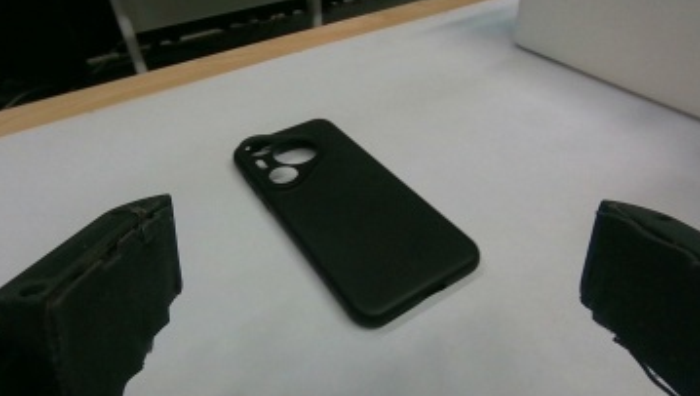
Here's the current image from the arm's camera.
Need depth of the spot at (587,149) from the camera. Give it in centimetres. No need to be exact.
30 centimetres or so.
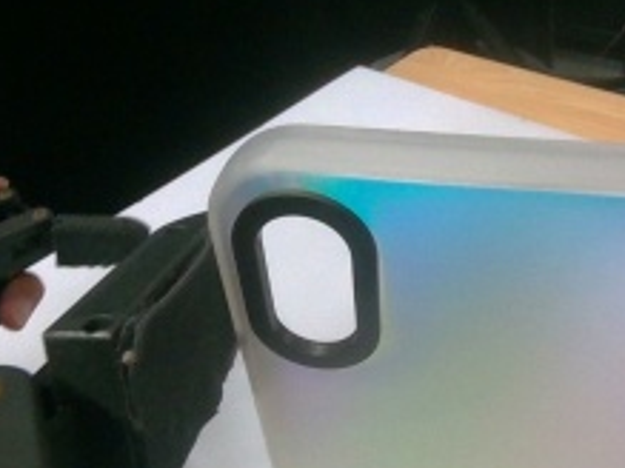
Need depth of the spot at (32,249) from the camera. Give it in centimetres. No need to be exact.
29 centimetres or so.
